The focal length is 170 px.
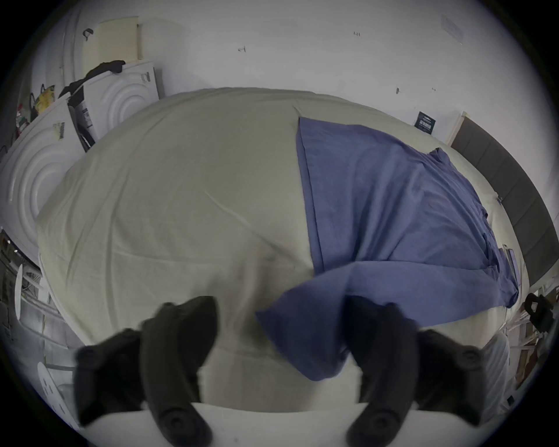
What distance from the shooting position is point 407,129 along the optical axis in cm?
53.4

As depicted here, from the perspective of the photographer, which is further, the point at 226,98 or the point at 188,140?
the point at 226,98

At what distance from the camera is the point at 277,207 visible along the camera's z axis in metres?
0.183

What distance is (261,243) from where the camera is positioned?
155 millimetres

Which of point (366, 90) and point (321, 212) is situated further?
point (366, 90)

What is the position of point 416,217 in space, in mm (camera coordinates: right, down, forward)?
(200, -10, 190)

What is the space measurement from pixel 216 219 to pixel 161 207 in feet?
0.278

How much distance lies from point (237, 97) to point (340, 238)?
65.7 centimetres

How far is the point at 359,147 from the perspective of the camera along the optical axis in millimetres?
289

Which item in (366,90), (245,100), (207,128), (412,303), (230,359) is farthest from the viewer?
(366,90)

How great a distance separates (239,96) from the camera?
0.528 meters

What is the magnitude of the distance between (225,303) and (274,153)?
0.224 metres

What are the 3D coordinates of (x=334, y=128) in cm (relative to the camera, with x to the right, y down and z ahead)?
(12.3, -21.5, 32.0)

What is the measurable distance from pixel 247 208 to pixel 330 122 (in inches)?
12.34

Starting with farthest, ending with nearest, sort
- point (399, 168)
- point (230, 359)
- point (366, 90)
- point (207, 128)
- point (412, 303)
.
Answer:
1. point (366, 90)
2. point (207, 128)
3. point (399, 168)
4. point (412, 303)
5. point (230, 359)

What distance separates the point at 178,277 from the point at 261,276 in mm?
76

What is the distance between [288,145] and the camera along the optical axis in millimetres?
272

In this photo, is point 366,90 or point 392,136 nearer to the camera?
point 392,136

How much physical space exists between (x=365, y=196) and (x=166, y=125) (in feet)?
1.695

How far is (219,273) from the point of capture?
13.3cm

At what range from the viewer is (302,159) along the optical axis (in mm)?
245

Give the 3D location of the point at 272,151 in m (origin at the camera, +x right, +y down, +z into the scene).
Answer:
(-0.011, -0.120, 0.256)

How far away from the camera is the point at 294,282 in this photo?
13.4cm
